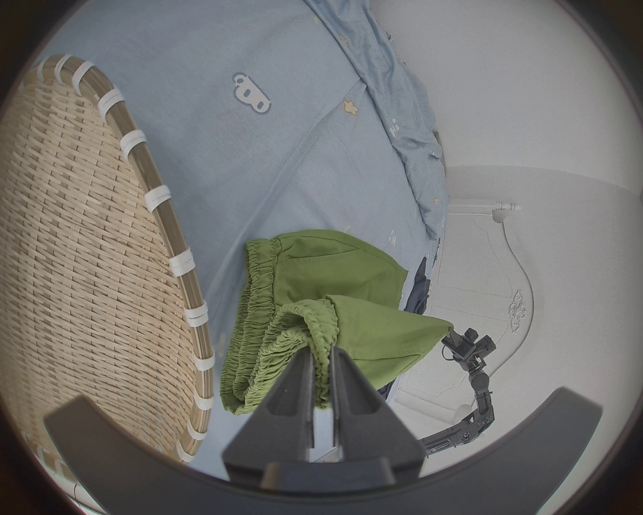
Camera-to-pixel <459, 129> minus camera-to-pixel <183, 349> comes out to 834 millimeters.
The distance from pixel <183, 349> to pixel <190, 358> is 9 millimeters.
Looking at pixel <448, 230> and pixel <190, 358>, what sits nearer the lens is pixel <190, 358>.
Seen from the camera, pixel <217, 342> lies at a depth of 138 millimeters.
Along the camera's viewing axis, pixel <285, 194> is 181 millimeters out.
